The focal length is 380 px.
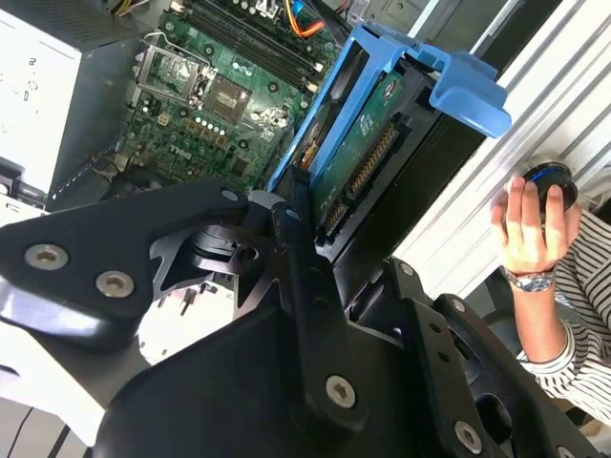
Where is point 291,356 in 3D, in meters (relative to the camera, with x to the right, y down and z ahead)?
(-0.002, 0.023, 0.069)

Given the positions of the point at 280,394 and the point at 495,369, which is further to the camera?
the point at 495,369

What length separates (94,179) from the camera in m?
0.391

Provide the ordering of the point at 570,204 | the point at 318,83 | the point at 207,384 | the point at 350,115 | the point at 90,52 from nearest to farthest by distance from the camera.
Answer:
the point at 207,384, the point at 350,115, the point at 90,52, the point at 318,83, the point at 570,204

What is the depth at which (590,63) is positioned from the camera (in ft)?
1.357

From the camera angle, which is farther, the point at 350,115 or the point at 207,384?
the point at 350,115

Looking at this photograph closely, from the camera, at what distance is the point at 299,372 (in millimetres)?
64

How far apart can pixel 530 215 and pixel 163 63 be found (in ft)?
1.465

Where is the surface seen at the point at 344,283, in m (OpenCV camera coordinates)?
(0.014, 0.019, 0.127)

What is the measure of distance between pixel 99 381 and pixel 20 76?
0.994 feet

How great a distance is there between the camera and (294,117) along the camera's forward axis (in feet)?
1.402

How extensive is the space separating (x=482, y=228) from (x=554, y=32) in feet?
0.815

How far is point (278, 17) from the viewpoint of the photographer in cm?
36.0

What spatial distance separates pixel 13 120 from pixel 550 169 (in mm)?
546

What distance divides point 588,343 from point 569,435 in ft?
2.368

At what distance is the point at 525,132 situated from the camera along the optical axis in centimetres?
45.6

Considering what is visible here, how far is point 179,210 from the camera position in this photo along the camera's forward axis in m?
0.093

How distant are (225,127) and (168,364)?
0.403m

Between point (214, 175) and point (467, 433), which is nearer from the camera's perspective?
point (467, 433)

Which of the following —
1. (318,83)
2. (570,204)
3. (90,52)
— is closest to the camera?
(90,52)

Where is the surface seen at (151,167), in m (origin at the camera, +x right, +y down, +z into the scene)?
(-0.185, -0.073, 0.459)

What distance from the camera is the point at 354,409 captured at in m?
0.061

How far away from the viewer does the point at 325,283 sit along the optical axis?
0.289 feet
